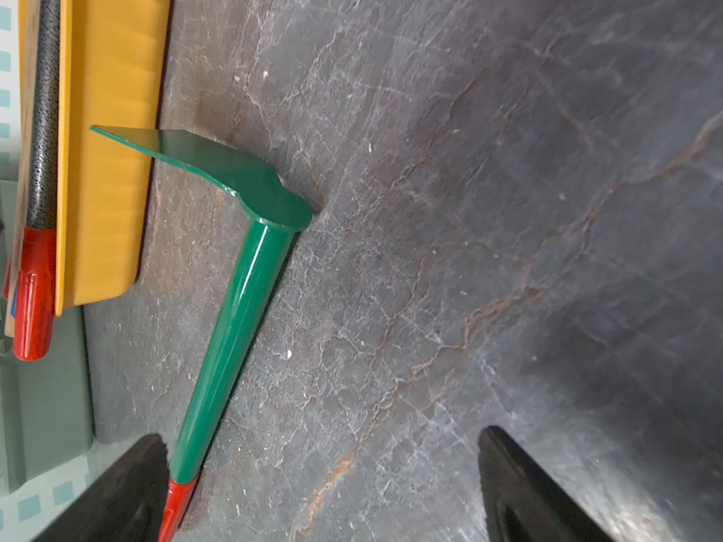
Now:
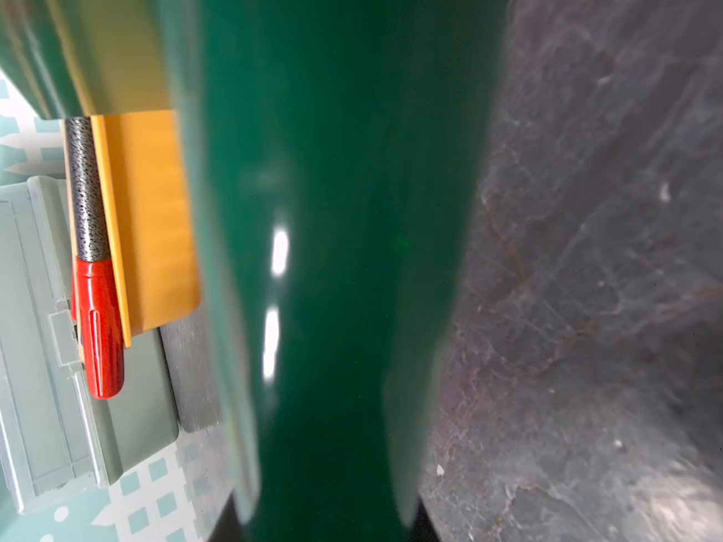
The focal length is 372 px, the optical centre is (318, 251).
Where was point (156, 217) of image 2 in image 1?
[100, 196]
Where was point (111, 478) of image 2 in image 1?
[12, 485]
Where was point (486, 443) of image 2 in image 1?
[312, 322]
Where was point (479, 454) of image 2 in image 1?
[309, 332]
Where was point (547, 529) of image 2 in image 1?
[339, 364]
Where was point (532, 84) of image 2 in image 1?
[327, 99]
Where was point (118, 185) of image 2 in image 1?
[72, 163]
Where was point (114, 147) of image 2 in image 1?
[74, 133]
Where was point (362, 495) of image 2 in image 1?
moved
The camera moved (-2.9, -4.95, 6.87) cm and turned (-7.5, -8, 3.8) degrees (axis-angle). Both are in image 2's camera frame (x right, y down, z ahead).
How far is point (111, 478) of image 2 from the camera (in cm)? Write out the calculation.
Same point in image 1: (12, 485)
Lens distortion: small, but non-square pixels can throw off triangulation
Depth by eye ≈ 51.9 cm
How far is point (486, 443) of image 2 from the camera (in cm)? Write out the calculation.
Same point in image 1: (312, 322)
Lens distortion: small, but non-square pixels can throw off triangulation
Depth by eye ≈ 11.8 cm
